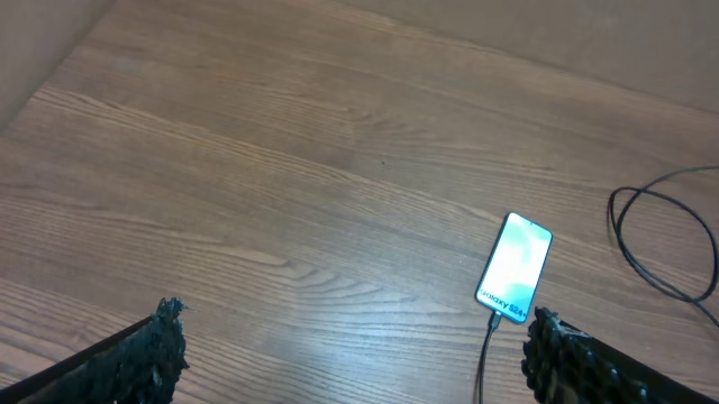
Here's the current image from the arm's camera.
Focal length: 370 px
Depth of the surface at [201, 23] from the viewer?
67.1 centimeters.

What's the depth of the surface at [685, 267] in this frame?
58.2 centimeters.

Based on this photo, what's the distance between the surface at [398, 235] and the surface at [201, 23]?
53.3 centimeters.

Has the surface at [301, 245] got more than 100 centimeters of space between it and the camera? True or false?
False.

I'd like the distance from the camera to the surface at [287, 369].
44.9 centimeters.

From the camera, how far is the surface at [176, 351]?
9.4 centimeters.

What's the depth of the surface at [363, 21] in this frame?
72.7 centimeters.

